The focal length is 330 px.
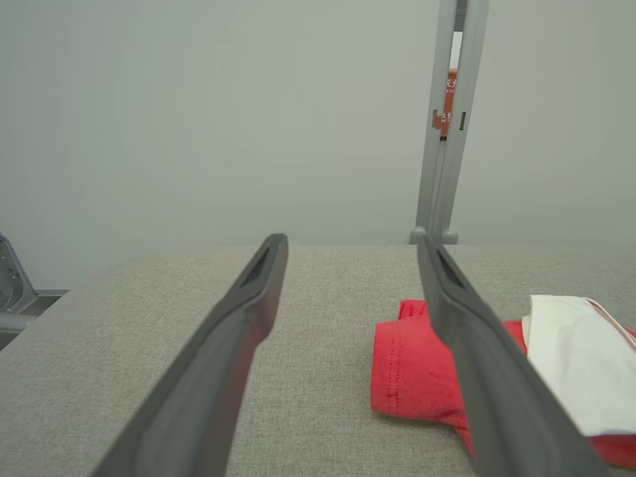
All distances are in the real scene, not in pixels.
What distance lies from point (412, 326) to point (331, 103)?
502mm

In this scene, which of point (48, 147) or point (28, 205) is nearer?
point (48, 147)

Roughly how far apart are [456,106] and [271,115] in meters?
0.360

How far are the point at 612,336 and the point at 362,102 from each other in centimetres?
53.6

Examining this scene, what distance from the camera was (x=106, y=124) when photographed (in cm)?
66.3

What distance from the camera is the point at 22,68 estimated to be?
61.8 centimetres

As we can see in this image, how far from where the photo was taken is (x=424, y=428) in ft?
0.689

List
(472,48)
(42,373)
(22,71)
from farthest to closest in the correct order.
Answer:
(22,71), (472,48), (42,373)

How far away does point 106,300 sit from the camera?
0.361m

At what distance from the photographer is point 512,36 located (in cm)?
52.9

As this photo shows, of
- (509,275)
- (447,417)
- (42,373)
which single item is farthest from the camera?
(509,275)

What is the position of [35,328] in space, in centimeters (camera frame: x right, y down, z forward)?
(-28.5, 9.2, 34.1)

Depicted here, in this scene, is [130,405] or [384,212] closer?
[130,405]

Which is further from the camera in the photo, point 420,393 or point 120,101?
point 120,101

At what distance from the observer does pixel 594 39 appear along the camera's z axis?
1.695 feet

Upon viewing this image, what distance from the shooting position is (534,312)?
0.241 m

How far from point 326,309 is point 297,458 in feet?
0.434

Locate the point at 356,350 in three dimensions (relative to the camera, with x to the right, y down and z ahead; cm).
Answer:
(3.3, 9.2, 26.9)

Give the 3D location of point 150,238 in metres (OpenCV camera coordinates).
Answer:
(-0.392, -0.002, 0.788)

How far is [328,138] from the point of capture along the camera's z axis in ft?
2.135

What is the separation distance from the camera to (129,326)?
317mm

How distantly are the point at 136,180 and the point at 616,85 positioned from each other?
988mm

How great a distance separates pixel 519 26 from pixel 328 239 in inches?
21.84
